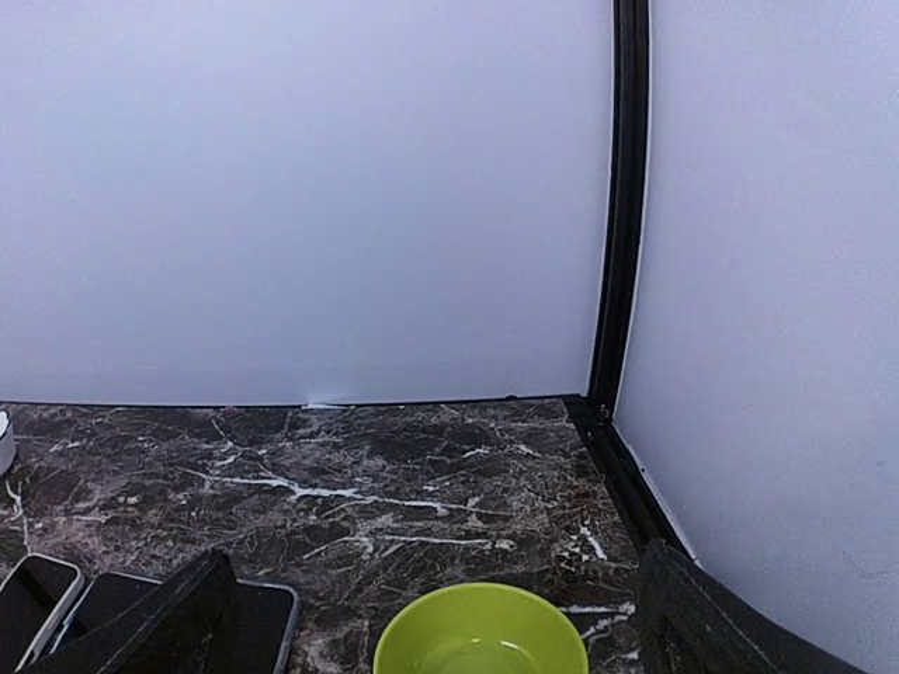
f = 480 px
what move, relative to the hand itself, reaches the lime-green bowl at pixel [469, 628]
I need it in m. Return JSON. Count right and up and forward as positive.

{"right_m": 0.020, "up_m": -0.187, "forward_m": 0.096}

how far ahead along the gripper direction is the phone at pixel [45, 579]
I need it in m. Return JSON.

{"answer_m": 0.094}

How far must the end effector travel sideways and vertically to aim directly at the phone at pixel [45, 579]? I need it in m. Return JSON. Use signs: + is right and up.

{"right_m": -0.320, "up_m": -0.206}

